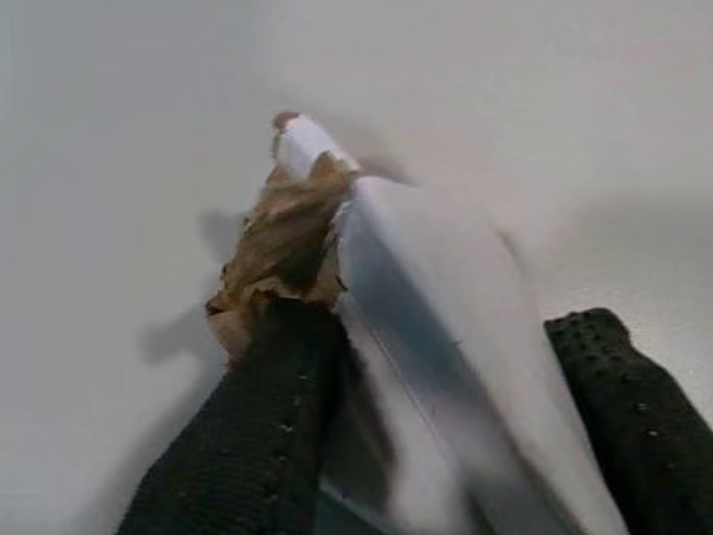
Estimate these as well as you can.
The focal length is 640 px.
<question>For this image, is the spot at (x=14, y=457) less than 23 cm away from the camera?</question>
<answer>yes</answer>
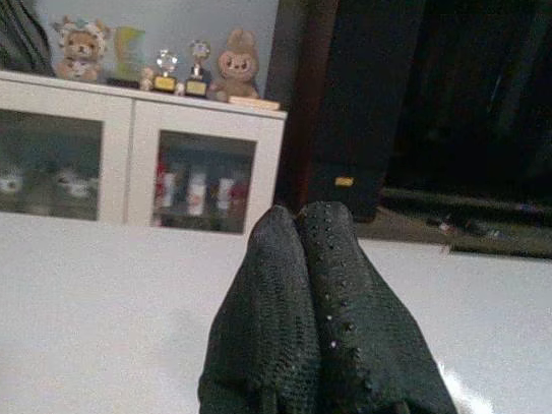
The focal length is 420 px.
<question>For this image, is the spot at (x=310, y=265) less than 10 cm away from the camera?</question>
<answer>yes</answer>
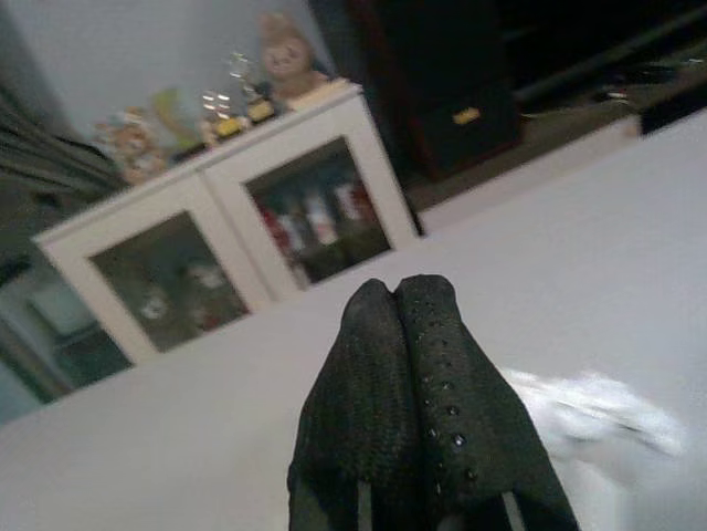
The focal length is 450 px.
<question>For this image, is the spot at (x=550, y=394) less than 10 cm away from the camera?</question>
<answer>no</answer>
